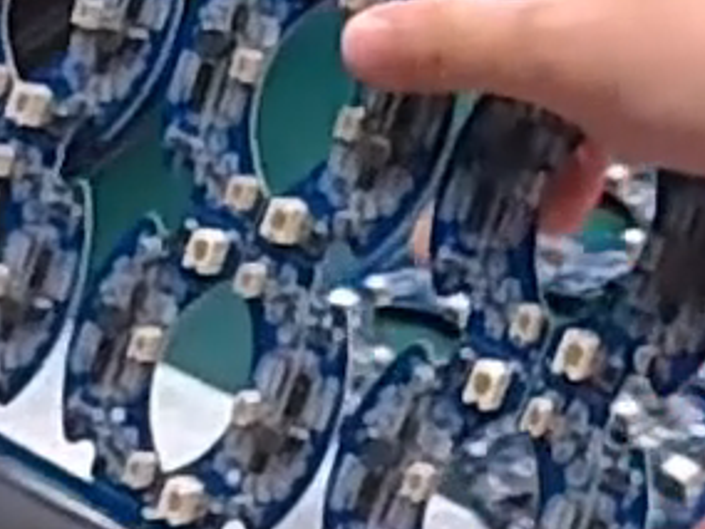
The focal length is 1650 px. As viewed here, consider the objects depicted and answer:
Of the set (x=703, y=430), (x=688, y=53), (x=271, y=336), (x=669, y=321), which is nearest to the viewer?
(x=688, y=53)

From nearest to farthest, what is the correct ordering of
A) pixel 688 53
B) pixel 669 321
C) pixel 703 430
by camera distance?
1. pixel 688 53
2. pixel 669 321
3. pixel 703 430

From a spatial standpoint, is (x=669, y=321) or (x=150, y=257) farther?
(x=150, y=257)

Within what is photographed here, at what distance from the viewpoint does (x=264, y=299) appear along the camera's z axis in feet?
1.174

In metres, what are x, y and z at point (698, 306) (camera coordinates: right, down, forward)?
(0.067, 0.008, 0.318)

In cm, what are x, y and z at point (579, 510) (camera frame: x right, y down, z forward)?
(4.5, 4.9, 32.9)

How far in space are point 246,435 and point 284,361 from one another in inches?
0.74

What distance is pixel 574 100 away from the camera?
299 millimetres

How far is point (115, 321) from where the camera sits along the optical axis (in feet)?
1.228

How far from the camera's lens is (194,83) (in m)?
0.366

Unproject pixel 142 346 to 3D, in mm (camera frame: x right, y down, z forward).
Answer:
(-46, 18, 369)

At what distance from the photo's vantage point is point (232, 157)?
36.4cm

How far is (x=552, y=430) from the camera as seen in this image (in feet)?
1.086

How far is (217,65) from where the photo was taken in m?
0.363

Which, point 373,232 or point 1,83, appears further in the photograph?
point 1,83

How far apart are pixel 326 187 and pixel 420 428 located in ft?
0.180

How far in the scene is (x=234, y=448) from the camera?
1.192 feet

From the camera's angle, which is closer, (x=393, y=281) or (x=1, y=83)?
(x=393, y=281)

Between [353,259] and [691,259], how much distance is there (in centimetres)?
7.3

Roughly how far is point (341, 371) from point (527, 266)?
47 millimetres

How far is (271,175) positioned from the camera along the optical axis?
36.1cm

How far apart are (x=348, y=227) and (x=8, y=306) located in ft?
0.286

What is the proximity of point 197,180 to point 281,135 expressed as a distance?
2.3 centimetres
